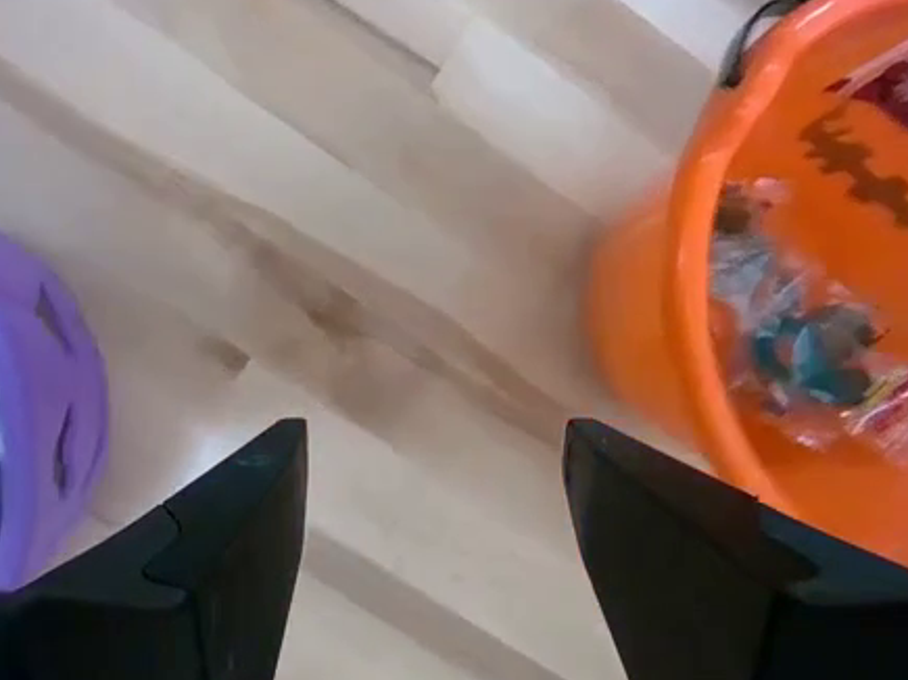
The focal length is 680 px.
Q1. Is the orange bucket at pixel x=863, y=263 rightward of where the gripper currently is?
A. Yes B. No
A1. A

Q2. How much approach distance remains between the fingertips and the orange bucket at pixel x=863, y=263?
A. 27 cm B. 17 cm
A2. B

